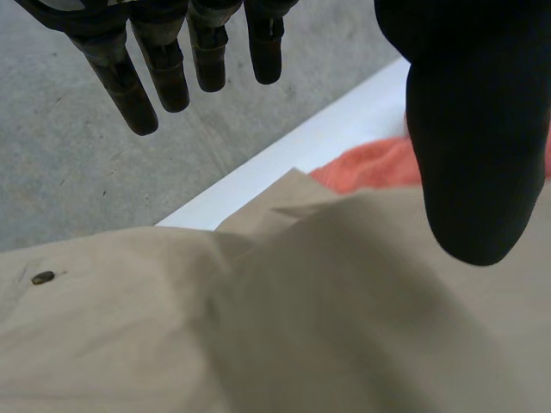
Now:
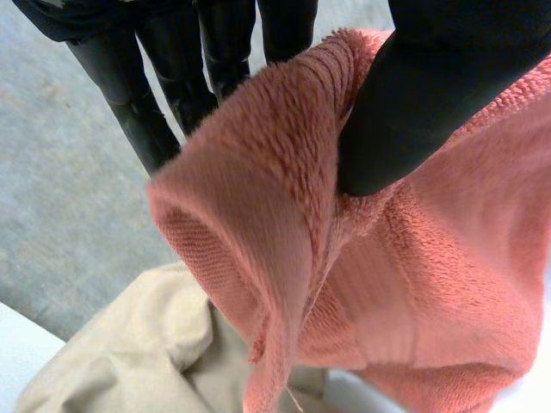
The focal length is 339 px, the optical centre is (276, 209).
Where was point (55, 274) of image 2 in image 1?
out of view
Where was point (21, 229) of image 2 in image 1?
out of view
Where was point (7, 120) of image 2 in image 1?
out of view
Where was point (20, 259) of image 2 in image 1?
out of view
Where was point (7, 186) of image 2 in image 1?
out of view
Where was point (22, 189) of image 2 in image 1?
out of view
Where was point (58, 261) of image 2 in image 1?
out of view
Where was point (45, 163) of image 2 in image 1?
out of view
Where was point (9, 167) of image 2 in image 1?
out of view
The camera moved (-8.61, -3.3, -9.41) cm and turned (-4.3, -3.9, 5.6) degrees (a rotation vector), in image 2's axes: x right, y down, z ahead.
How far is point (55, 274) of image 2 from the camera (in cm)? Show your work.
Match in image 1: out of view, so can't triangulate
Depth ≈ 62.8 cm
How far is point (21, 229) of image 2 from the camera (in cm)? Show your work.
Match in image 1: out of view, so can't triangulate
Depth ≈ 58.7 cm
